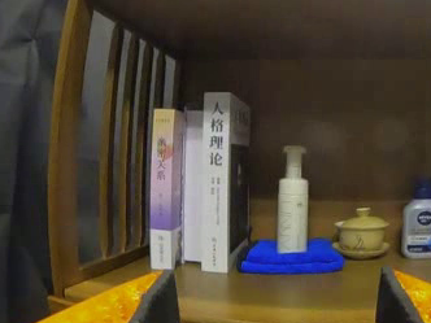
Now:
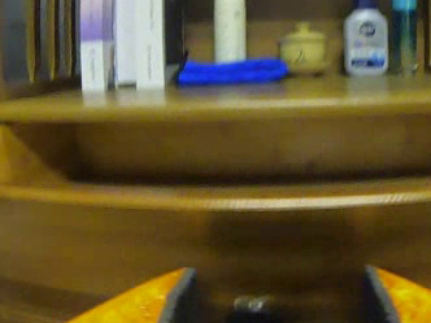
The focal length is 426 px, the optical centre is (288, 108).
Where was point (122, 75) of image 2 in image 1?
[189, 258]
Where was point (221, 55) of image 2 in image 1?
[283, 242]
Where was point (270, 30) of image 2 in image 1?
[333, 210]
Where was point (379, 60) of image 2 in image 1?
out of view
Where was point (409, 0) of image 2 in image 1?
out of view
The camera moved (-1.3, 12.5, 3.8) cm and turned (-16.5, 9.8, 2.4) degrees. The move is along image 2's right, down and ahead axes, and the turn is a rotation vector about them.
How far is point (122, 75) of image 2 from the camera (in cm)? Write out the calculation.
Same point in image 1: (189, 258)
Lens distortion: too large to triangulate
Depth by eye ≈ 51.2 cm
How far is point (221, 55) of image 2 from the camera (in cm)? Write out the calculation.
Same point in image 1: (283, 242)
Lens distortion: too large to triangulate
Depth by eye ≈ 56.5 cm
